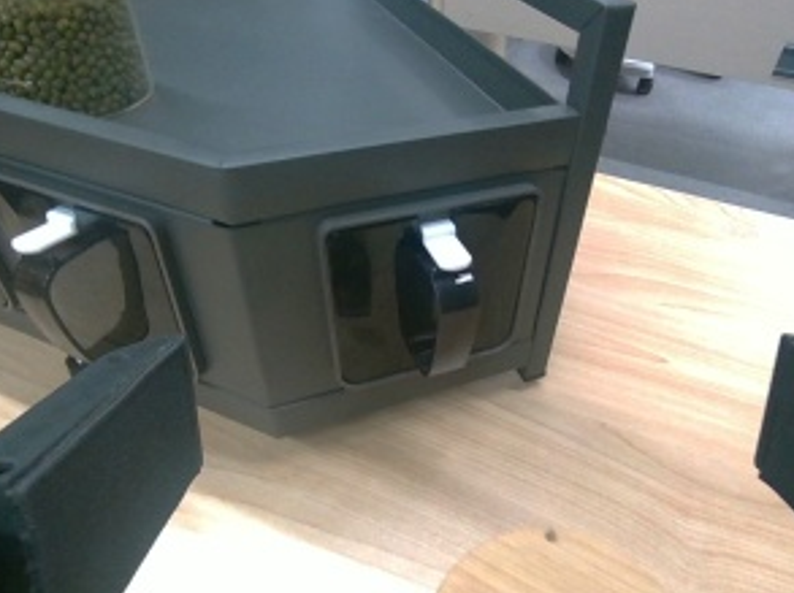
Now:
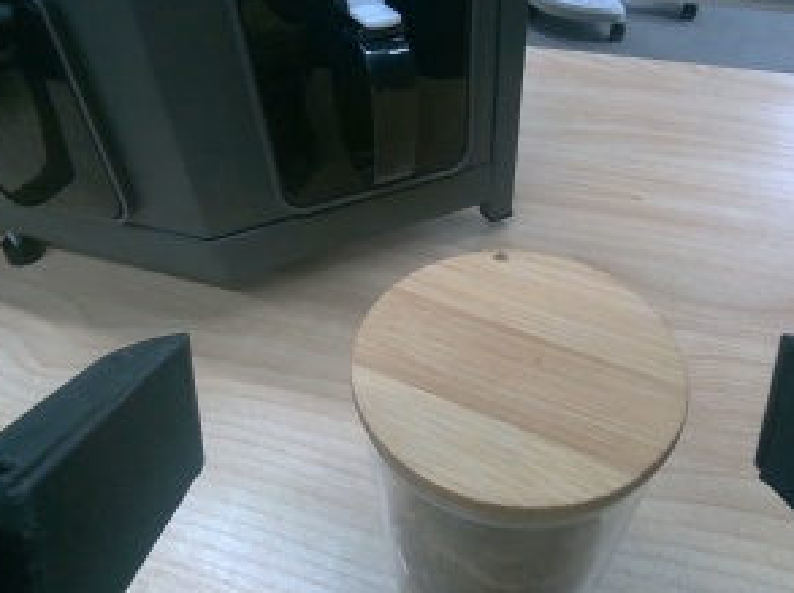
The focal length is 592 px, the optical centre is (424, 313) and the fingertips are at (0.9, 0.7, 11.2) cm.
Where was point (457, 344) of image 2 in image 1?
out of view
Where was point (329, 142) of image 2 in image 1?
[387, 326]
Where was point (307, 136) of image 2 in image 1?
[368, 323]
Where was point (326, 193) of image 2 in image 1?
[381, 370]
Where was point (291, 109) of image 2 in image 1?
[360, 309]
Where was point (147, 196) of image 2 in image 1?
[217, 362]
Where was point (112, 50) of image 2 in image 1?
[206, 264]
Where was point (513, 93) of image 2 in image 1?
[560, 282]
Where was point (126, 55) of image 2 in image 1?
[218, 271]
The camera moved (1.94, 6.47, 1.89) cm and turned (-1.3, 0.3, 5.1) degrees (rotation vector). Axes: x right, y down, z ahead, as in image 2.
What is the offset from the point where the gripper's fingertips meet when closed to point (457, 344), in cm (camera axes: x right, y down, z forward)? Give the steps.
In image 1: out of view, so can't triangulate
Depth ≈ 11.9 cm
Right of the camera = (x - centre x) · depth / focal length = (457 - 424) · 11.9 / 592 = 0.7 cm
Down from the camera = (y - centre y) · depth / focal length = (344 - 313) · 11.9 / 592 = 0.6 cm
From the fingertips = (right, down, depth) - fingertips = (0.7, 0.6, 11.9) - (0.9, 0.7, 11.2) = (-0.2, -0.1, 0.7) cm
Would closing now pinch that exact spot? maybe
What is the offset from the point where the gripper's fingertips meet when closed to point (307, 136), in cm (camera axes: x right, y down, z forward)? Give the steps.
In image 1: (368, 323)
Lens distortion: small
Without the rotation = (368, 323) rotated by (1.3, -0.3, -5.1) degrees = (365, 315)
Parallax in y = 315 - 136 = 179 px
Pixels from centre = 315 - 313 = 2 px
Depth = (focal length · move down - pixels from centre · move ahead) / parallax = (592 · 6.47 - 2 · 1.89) / 179 = (3830.24 - 3.78) / 179 = 3826.46 / 179 = 21.4 cm
Right of the camera = (x - centre x) · depth / focal length = (307 - 424) · 21.4 / 592 = -4.2 cm
Down from the camera = (y - centre y) · depth / focal length = (136 - 313) · 21.4 / 592 = -6.4 cm
From the fingertips = (right, down, depth) - fingertips = (-4.2, -6.4, 21.4) - (0.9, 0.7, 11.2) = (-5.1, -7.1, 10.2) cm
Would closing now pinch that exact spot? no
